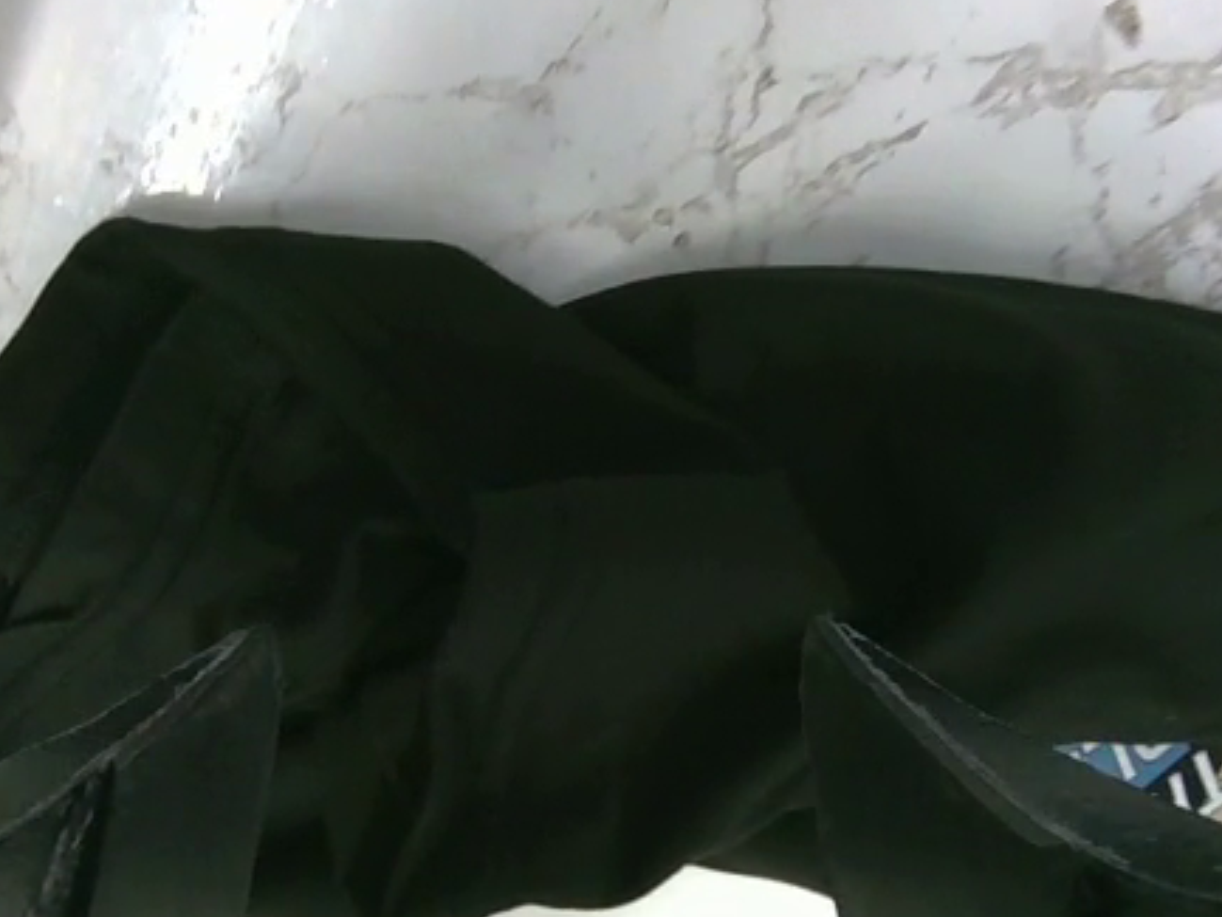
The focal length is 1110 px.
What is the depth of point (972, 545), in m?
0.18
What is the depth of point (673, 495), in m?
0.18
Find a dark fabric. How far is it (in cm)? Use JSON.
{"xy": [537, 540], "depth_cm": 18.3}
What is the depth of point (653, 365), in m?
0.20
